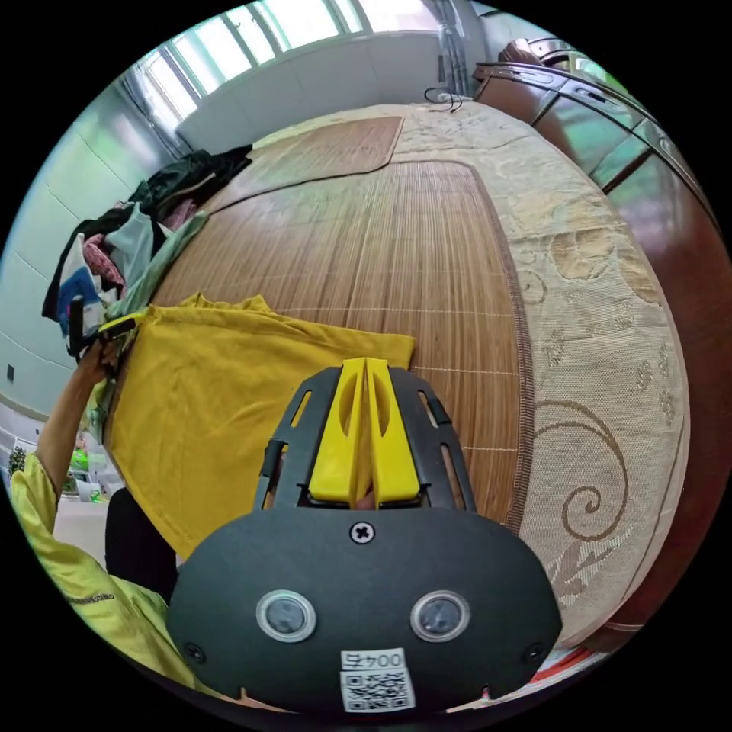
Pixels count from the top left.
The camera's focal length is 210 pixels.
Q: Taking depth into account, what's the distance between the spot at <502, 296> and the spot at <274, 264>?
(A) 35 cm
(B) 5 cm
(C) 10 cm
(D) 18 cm
A: A
Q: How far is it from the spot at <239, 296> over to the spot at <268, 328>?
(A) 51 cm
(B) 12 cm
(C) 25 cm
A: B
Q: hey which is further back, the spot at <428, 329> or the spot at <274, 264>
(A) the spot at <428, 329>
(B) the spot at <274, 264>
A: B
Q: Compute the depth of the spot at <268, 328> in camera coordinates.
(A) 12 cm
(B) 26 cm
A: B
